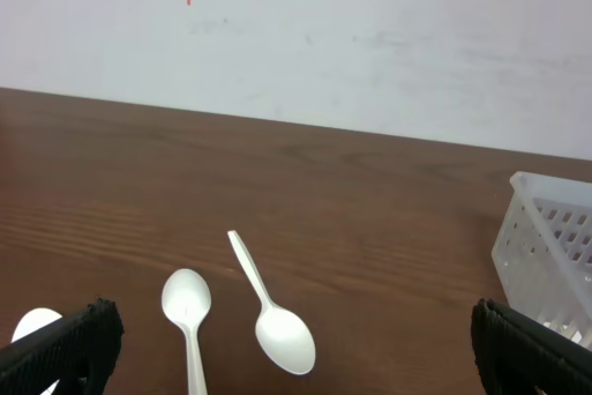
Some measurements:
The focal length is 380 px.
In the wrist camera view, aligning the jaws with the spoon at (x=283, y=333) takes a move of 0.006 m left and 0.140 m down.
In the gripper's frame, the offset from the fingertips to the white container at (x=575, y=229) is 0.267 m right, 0.117 m down and 0.227 m forward.
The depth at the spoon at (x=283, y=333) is 0.269 m.
